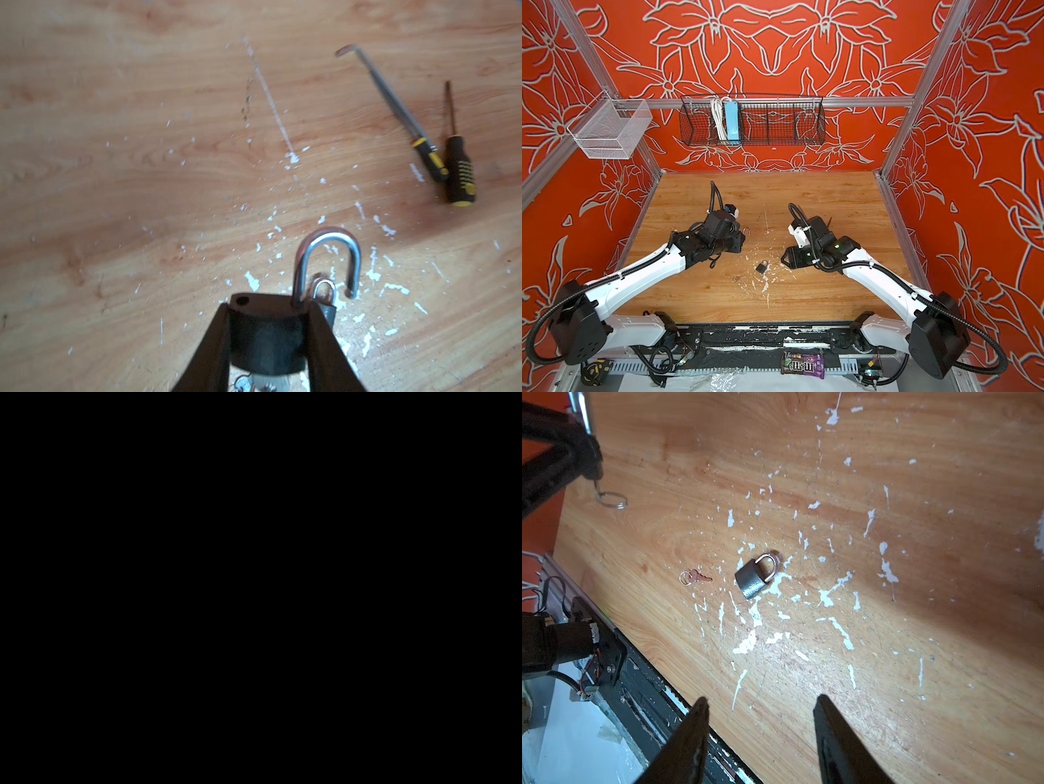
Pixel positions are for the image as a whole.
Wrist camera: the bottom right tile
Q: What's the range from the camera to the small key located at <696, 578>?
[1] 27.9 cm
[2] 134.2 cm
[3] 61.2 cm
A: 1
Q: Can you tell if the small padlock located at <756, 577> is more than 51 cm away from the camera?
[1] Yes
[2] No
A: 2
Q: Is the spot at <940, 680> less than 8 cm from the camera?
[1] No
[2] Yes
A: 1
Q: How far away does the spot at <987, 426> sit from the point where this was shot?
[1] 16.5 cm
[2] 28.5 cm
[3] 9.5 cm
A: 1
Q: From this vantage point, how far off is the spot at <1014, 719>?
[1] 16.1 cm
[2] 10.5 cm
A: 1
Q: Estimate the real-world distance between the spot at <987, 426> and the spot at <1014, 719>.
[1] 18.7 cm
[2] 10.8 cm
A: 1
